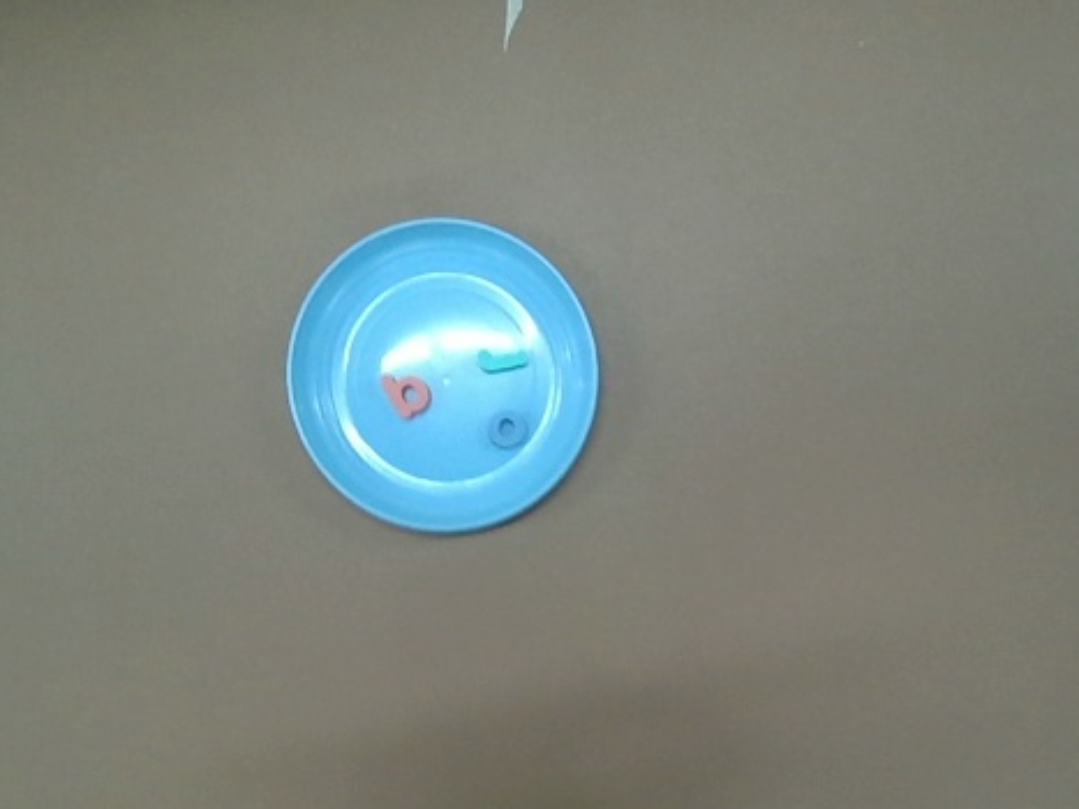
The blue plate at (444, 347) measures 199mm across.
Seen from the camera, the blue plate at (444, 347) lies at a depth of 586mm.
